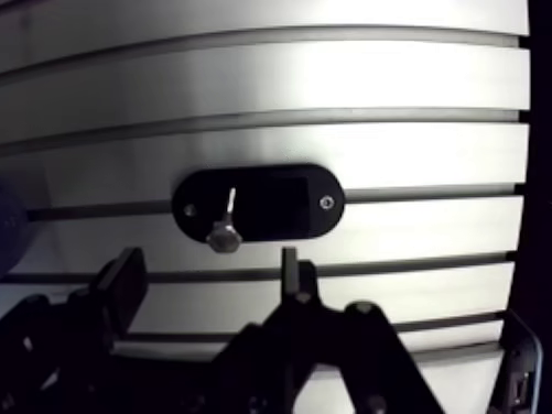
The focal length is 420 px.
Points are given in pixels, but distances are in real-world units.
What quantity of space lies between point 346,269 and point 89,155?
18.5cm

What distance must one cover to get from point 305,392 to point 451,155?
0.195 m

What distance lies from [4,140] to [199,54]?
152mm

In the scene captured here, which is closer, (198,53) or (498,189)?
(198,53)

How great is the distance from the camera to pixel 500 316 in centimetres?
28.6

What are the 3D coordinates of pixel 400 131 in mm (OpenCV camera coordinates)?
(75, -46, 245)

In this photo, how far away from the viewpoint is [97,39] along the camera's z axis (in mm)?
230

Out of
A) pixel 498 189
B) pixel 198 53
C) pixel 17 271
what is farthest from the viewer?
pixel 17 271

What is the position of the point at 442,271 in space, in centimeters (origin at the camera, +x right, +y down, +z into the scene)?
(11.4, 4.4, 27.3)

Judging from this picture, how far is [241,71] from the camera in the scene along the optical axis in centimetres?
23.6

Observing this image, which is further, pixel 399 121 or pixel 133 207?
pixel 133 207

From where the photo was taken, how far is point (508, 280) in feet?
0.897

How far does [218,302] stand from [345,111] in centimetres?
15.0

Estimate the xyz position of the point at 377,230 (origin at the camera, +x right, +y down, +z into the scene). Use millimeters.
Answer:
(65, 15, 265)

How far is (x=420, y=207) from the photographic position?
25.9 centimetres

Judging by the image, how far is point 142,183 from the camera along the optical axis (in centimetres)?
25.8

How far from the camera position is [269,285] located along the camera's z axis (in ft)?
0.913

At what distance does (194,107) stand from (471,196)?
0.610 ft

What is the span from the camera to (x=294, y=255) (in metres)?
0.164

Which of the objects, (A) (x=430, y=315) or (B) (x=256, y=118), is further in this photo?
(A) (x=430, y=315)

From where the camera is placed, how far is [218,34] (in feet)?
0.773

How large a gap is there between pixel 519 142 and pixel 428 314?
0.448 ft

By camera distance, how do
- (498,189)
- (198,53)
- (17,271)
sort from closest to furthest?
(198,53)
(498,189)
(17,271)
